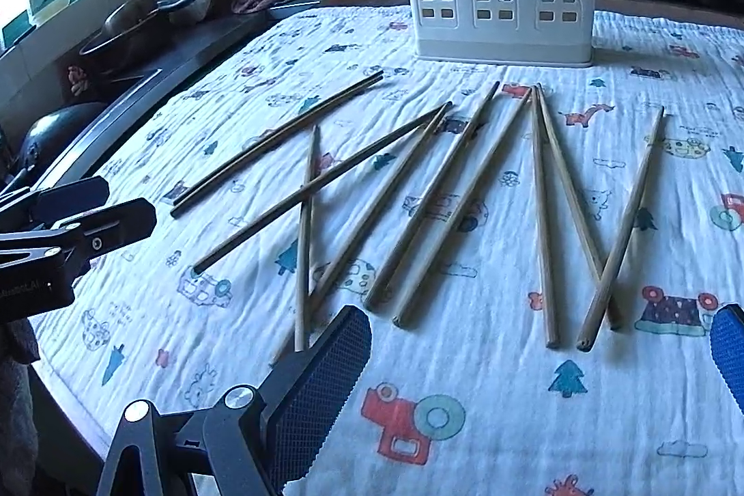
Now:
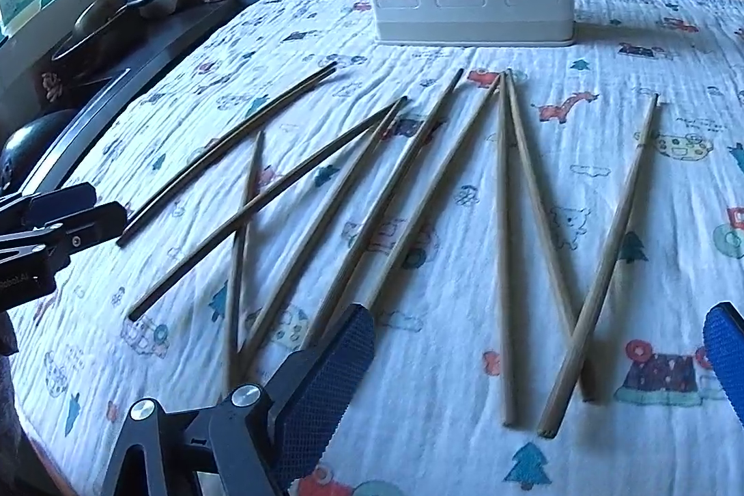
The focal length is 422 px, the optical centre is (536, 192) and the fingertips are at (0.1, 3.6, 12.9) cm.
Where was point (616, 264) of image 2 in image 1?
[632, 231]
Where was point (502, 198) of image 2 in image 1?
[539, 181]
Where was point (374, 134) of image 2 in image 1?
[426, 130]
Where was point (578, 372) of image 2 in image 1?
[605, 308]
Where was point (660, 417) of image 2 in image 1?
[672, 342]
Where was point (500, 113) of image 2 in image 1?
[533, 118]
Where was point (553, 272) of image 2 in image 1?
[583, 235]
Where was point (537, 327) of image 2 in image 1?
[571, 274]
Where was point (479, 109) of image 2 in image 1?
[515, 114]
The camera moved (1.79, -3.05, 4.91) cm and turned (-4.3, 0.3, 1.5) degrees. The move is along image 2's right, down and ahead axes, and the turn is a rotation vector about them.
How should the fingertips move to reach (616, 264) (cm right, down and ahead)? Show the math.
In image 1: (632, 231)
Lens distortion: small
Corrected for the turn = (632, 231) rotated by (4.3, -0.3, -1.5) degrees = (630, 197)
Shift in y = 197 − 264 = -67 px
Pixels from centre = 197 − 192 = 5 px
Depth = (focal length × move down − pixels from centre × move ahead) ÷ shift = (422 × (-3.05) − 5 × 4.91) ÷ (-67) = (-1287.1 − 24.55) ÷ (-67) = -1311.65 ÷ (-67) = 19.6 cm
Right of the camera ≈ 3.8 cm
Down from the camera ≈ 3.5 cm
Offset = (right, down, depth) − fingertips = (3.8, 3.5, 19.6) − (0.1, 3.6, 12.9) = (3.7, -0.1, 6.7) cm
Between the fingers? no
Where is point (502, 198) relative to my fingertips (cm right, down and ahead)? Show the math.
In image 1: (539, 181)
Lens distortion: small
Corrected for the turn = (539, 181) rotated by (4.3, -0.3, -1.5) degrees = (536, 149)
Shift in y = 149 − 198 = -49 px
Pixels from centre = 149 − 192 = -43 px
Depth = (focal length × move down − pixels from centre × move ahead) ÷ shift = (422 × (-3.05) − (-43) × 4.91) ÷ (-49) = (-1287.1 − (-211.13)) ÷ (-49) = -1075.97 ÷ (-49) = 22.0 cm
Right of the camera = (x − centre x) × depth ÷ focal length = (502 − 536) × 22.0 ÷ 422 = -1.8 cm
Down from the camera = (y − centre y) × depth ÷ focal length = (198 − 192) × 22.0 ÷ 422 = 0.3 cm
Offset = (right, down, depth) − fingertips = (-1.8, 0.3, 22.0) − (0.1, 3.6, 12.9) = (-1.9, -3.3, 9.1) cm
Between the fingers? no
